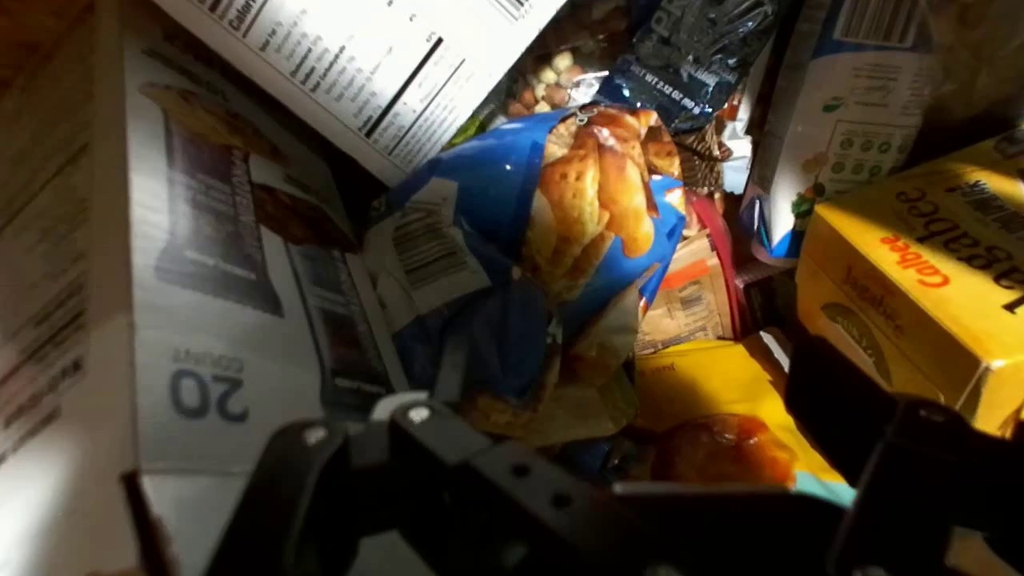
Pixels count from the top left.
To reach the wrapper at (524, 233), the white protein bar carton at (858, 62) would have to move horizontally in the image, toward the left.
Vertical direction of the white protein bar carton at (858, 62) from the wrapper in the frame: up
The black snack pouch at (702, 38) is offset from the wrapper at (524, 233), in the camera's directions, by 80 millimeters to the right, 92 millimeters up and 51 millimeters forward.
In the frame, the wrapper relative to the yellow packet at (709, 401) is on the left.
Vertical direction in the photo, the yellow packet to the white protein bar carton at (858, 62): up.
